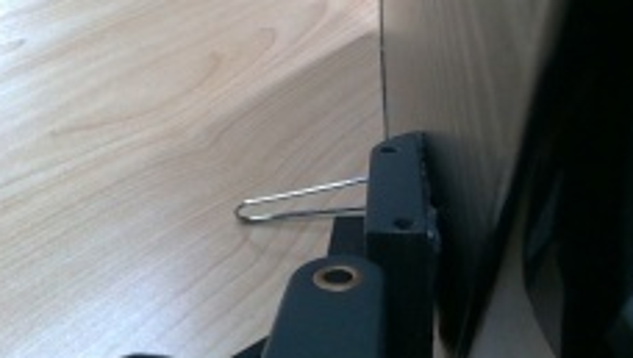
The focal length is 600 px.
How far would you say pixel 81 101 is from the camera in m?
0.309

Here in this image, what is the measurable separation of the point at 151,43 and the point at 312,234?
0.143 m

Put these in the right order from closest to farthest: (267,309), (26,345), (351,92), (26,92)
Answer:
(26,345) < (267,309) < (26,92) < (351,92)

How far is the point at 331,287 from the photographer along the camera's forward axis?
77 millimetres

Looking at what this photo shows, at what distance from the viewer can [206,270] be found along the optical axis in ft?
0.881

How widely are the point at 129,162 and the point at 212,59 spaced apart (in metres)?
0.083

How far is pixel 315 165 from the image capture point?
316 millimetres

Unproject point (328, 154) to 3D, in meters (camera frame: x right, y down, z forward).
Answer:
(0.008, -0.013, 0.322)

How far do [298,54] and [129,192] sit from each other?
134mm

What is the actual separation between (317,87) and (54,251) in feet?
0.530

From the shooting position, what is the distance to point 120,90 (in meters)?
0.317

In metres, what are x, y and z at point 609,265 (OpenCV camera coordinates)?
(0.028, 0.008, 0.055)

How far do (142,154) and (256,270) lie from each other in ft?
0.262

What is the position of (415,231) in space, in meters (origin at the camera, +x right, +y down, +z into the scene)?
(0.014, 0.007, 0.082)

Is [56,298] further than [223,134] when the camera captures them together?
No

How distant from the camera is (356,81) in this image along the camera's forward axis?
0.360 meters

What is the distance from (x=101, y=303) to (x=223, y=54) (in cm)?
15.8

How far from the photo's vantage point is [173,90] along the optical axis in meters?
0.325

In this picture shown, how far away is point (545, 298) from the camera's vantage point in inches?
2.43

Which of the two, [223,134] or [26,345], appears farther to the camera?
[223,134]

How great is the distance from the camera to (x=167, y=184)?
0.290m

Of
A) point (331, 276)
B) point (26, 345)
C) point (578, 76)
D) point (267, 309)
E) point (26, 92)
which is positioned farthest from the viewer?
point (26, 92)
